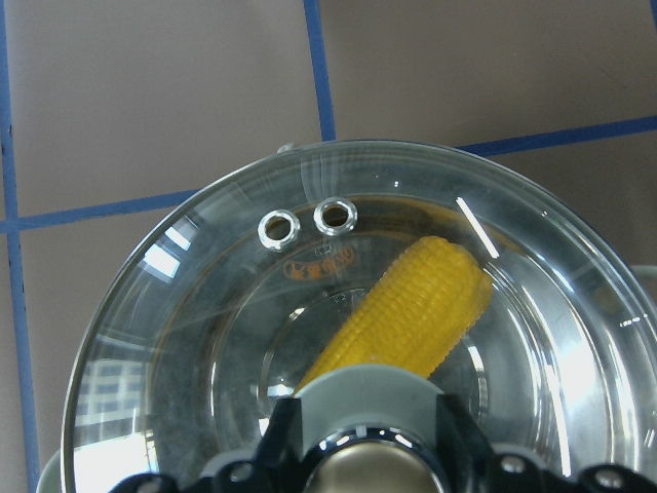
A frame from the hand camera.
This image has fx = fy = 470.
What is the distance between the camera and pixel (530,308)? 23.2 cm.
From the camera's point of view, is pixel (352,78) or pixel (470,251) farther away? Pixel (352,78).
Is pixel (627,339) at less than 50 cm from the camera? Yep.
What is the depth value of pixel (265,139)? 33.7 cm.
